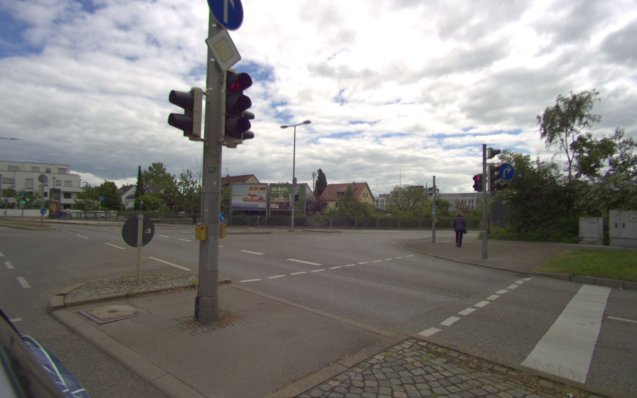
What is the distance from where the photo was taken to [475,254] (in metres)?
10.8

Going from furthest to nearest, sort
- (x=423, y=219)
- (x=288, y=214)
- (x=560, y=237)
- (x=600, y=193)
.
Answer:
(x=423, y=219) → (x=288, y=214) → (x=560, y=237) → (x=600, y=193)

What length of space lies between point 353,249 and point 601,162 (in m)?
11.2

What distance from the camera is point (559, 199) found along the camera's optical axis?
15690mm

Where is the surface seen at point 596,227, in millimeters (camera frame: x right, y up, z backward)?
(11671, -1190, -13637)

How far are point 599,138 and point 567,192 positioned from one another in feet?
8.67

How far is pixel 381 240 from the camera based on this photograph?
1677 cm

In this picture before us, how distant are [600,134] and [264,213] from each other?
2801cm

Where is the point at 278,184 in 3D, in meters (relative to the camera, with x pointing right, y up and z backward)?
(-3.74, 1.35, -35.06)

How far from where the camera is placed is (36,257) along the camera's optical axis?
9.11 m

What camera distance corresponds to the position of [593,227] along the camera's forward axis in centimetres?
1373

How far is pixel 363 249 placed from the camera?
12655mm

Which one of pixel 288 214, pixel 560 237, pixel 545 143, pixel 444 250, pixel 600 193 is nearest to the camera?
pixel 444 250

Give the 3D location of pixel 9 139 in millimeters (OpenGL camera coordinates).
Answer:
(-30701, 5785, -33464)

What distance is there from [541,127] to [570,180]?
3.52m

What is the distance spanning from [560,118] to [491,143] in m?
7.11

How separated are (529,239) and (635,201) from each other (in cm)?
407

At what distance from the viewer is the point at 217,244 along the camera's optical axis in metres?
13.3

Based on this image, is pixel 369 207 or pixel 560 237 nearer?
pixel 560 237

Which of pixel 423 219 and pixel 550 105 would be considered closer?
pixel 550 105

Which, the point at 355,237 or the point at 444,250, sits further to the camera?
the point at 355,237

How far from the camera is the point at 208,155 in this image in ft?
13.8

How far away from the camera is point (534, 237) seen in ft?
49.5
